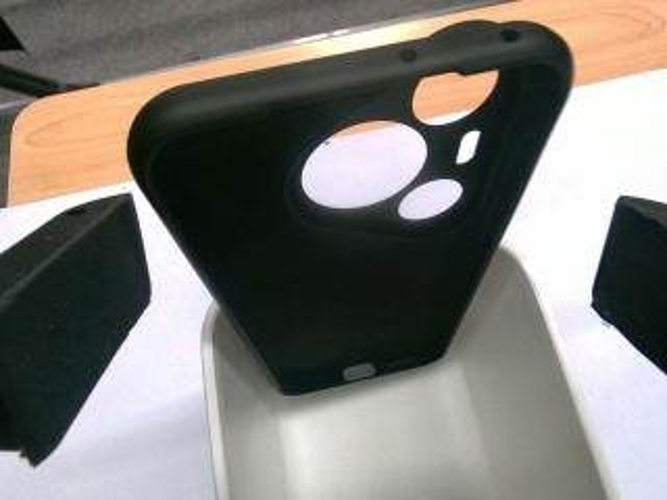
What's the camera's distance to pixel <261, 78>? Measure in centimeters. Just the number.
6.9
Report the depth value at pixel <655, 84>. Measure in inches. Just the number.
10.5
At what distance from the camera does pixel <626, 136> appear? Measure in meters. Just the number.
0.255
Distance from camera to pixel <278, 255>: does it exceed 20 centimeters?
No
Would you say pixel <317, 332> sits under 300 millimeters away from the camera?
Yes
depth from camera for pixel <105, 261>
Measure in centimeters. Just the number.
7.7
